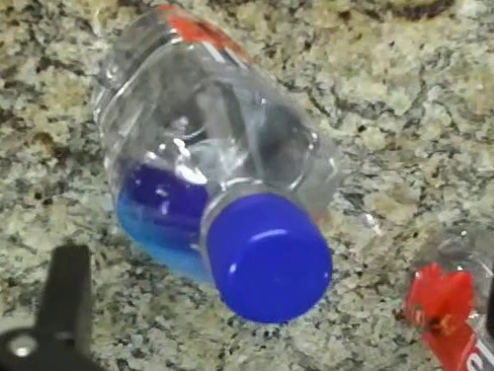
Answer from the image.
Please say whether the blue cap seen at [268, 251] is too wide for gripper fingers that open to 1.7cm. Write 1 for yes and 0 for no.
1
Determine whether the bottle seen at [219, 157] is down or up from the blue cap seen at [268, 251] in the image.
up
